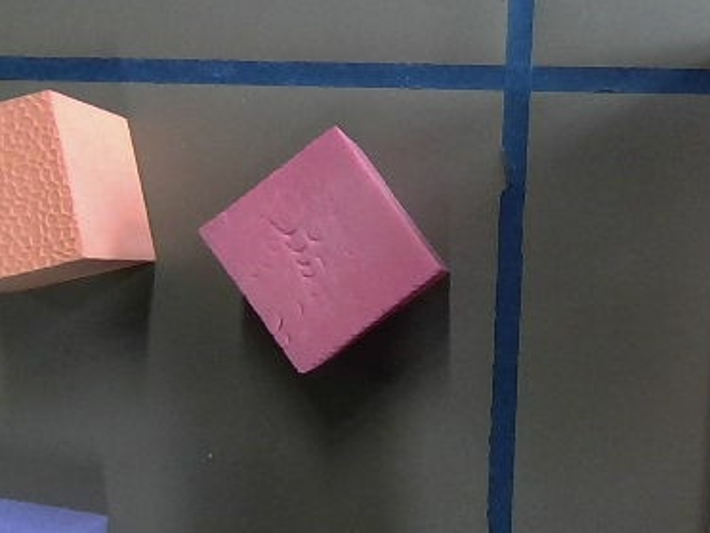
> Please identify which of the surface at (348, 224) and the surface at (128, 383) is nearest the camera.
the surface at (348, 224)
